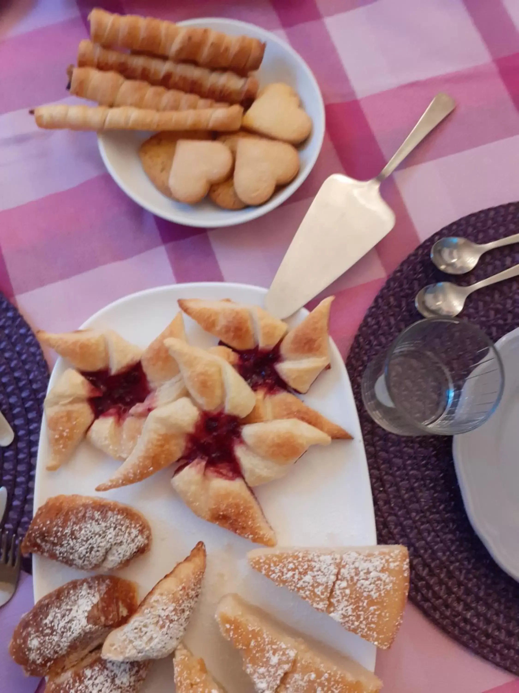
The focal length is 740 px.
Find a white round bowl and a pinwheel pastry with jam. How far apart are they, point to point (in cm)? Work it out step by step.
White round bowl: pixel (205, 209), depth ≈ 56.3 cm
Pinwheel pastry with jam: pixel (216, 445), depth ≈ 53.2 cm
Gap in the image plane ≈ 17.5 cm
Depth gap = 56.3 - 53.2 = 3.1 cm
Straight-line distance = √(gap in the image plane² + depth gap²) = √(17.5² + 3.1²) = 17.8 cm
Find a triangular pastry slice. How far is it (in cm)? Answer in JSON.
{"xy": [346, 584], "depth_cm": 50.8}
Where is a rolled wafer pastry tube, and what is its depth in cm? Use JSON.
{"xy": [136, 118], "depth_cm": 53.4}
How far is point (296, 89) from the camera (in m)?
0.570
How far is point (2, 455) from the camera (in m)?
0.541
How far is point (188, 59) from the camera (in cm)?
54.7
